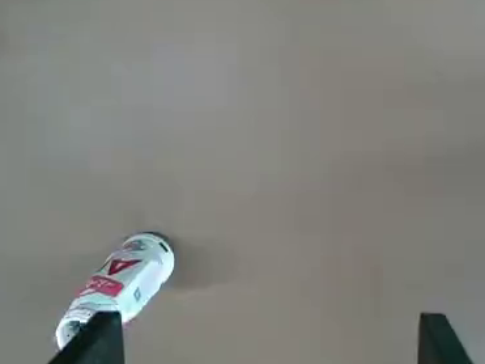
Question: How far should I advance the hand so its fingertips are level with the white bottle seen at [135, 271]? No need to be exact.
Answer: About 0.35 metres, forward only.

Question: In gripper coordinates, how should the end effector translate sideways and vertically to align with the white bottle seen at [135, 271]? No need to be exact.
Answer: Move the gripper 0.17 metres left and 0.11 metres down.

